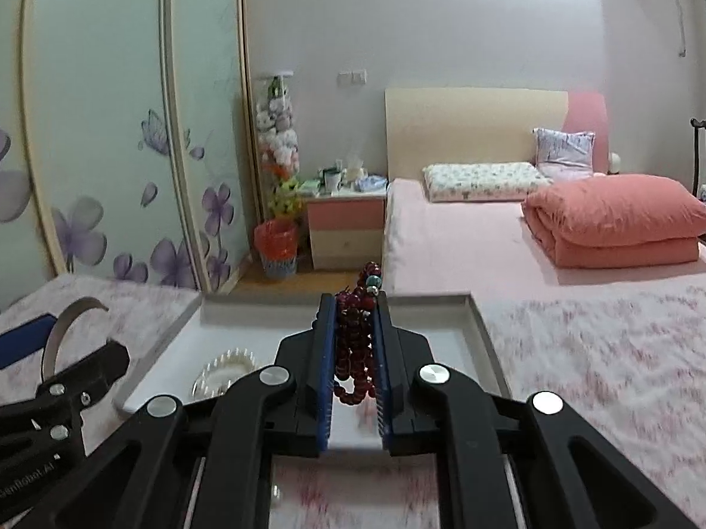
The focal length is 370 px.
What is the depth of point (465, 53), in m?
2.04
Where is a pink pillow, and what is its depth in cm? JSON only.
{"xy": [621, 210], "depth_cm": 98.6}
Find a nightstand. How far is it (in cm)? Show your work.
Location: (346, 221)
Endpoints: (346, 189), (346, 268)
Size in the image = 268 − 189 = 79 px
Actual size ≈ 47.0 cm
Distance = focal length × actual size ÷ size in the image = 370 × 47.0 ÷ 79 = 220.1 cm
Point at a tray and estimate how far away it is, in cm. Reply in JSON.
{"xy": [216, 323], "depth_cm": 41.2}
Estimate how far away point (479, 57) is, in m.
2.04
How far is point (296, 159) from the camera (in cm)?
222.3
